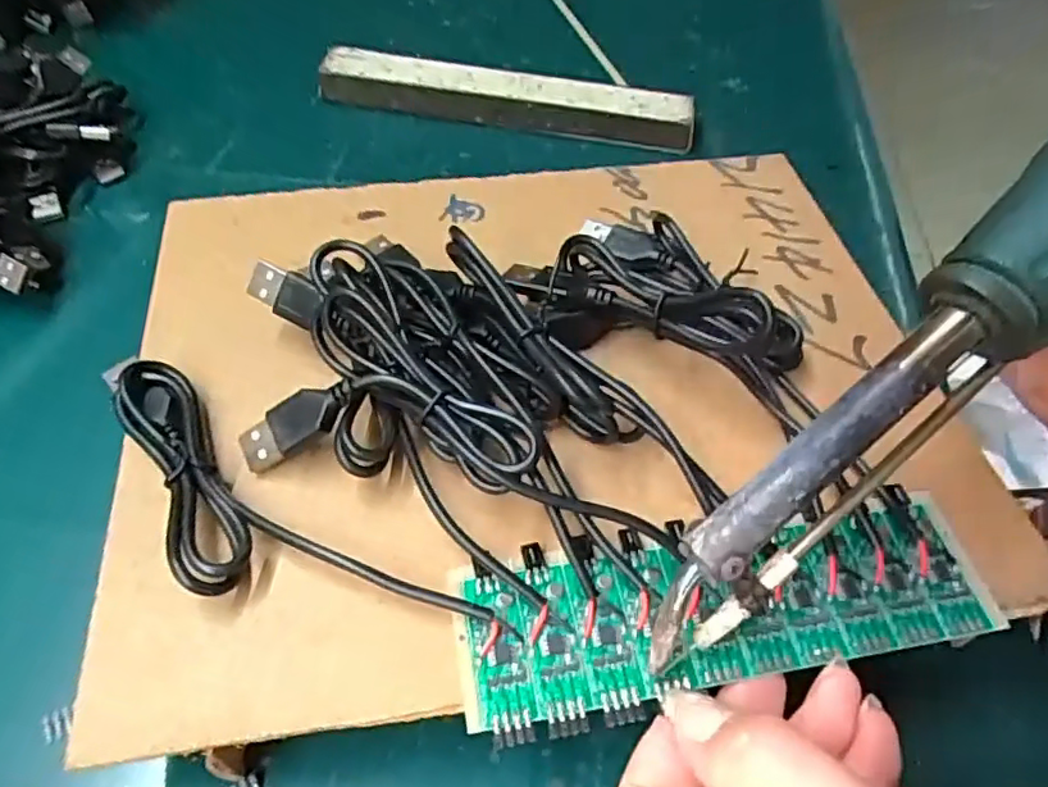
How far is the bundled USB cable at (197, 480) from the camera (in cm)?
19.6
